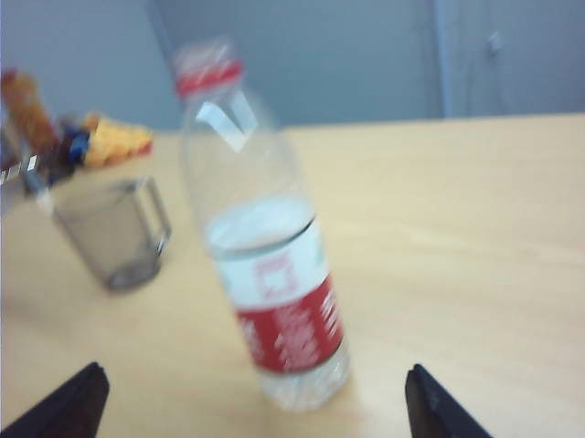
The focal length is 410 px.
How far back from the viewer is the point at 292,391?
253 millimetres

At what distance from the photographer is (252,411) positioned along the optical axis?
277 millimetres

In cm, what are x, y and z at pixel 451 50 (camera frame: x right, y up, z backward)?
(63.6, 69.5, -173.5)

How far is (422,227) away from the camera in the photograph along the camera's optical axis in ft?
1.425

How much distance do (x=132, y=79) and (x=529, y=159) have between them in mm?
2302

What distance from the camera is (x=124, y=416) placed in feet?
0.972

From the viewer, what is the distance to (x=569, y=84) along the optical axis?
1.570 metres

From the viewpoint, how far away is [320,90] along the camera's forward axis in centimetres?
212.6

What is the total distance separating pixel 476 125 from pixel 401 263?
0.389 m

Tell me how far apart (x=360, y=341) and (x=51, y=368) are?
0.269 meters

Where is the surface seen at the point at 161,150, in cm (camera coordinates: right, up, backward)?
(-32.8, 16.3, -100.2)

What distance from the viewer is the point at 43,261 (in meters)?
0.569

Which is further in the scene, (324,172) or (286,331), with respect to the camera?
(324,172)

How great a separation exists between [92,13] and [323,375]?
243.9 cm

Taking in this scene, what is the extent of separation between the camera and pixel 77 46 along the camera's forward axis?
6.799 feet

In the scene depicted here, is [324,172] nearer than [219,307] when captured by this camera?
No

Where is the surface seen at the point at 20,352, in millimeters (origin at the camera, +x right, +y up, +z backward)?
(-261, -127, -392)

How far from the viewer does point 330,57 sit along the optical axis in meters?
2.016

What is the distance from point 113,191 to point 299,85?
1842 mm

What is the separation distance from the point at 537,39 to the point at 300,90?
3.545 ft

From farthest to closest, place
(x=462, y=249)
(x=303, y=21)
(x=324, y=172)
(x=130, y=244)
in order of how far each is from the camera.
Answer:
(x=303, y=21) → (x=324, y=172) → (x=130, y=244) → (x=462, y=249)

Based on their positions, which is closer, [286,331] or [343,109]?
[286,331]

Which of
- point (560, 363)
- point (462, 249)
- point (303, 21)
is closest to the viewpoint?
point (560, 363)
